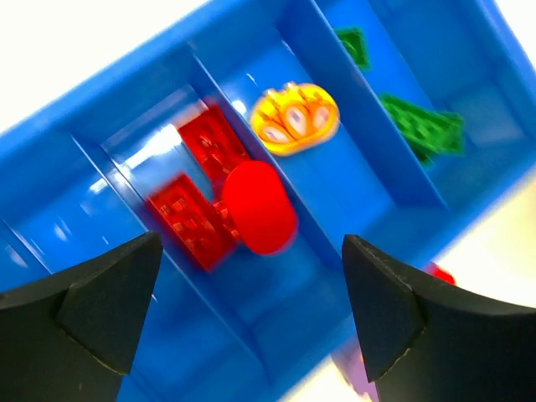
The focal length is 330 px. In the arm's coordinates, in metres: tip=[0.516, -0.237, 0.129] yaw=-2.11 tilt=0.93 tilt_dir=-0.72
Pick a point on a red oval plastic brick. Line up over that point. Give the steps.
Red oval plastic brick: pixel (254, 194)
Spot straight below the gripper: (227, 231)
Error right in the picture: about 0.014 m
Error up in the picture: about 0.023 m
Picture right, in the arm's axes = (cos(yaw), sin(yaw)) = (cos(-2.11), sin(-2.11)) = (-0.513, -0.858)
Picture up, in the arm's axes = (-sin(yaw), cos(yaw)) = (0.858, -0.513)
Move = error right * picture right + error up * picture up = 0.014 * (-0.513, -0.858) + 0.023 * (0.858, -0.513) = (0.013, -0.024) m
Goal = tip + move = (0.516, -0.237) + (0.013, -0.024) = (0.529, -0.261) m
Length of the move = sqrt(0.013^2 + (-0.024)^2) = 0.027 m
Lined up to begin with (within 0.02 m)? 0.027 >= 0.02, so no
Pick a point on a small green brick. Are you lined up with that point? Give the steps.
Small green brick: pixel (353, 38)
Spot straight below the gripper: (227, 231)
Error right in the picture: about 0.094 m
Error up in the picture: about 0.144 m
Picture right, in the arm's axes = (cos(yaw), sin(yaw)) = (cos(-2.11), sin(-2.11)) = (-0.513, -0.858)
Picture up, in the arm's axes = (-sin(yaw), cos(yaw)) = (0.858, -0.513)
Move = error right * picture right + error up * picture up = 0.094 * (-0.513, -0.858) + 0.144 * (0.858, -0.513) = (0.075, -0.155) m
Goal = tip + move = (0.516, -0.237) + (0.075, -0.155) = (0.591, -0.392) m
Length of the move = sqrt(0.075^2 + (-0.155)^2) = 0.172 m
Lined up (within 0.02 m)? 0.172 >= 0.02, so no
